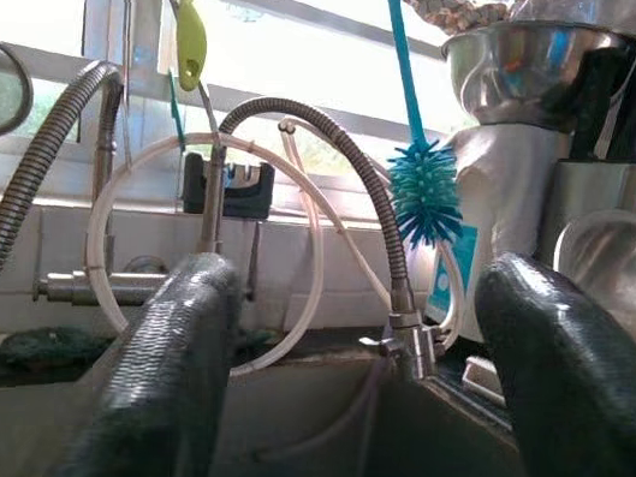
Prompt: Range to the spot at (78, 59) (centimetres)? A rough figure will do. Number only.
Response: 43

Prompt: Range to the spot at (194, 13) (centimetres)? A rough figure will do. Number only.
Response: 40

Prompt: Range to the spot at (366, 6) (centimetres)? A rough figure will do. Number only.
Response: 58

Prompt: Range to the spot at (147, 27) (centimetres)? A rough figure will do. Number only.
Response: 44

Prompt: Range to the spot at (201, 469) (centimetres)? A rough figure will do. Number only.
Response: 7

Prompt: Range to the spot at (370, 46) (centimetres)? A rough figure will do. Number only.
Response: 61

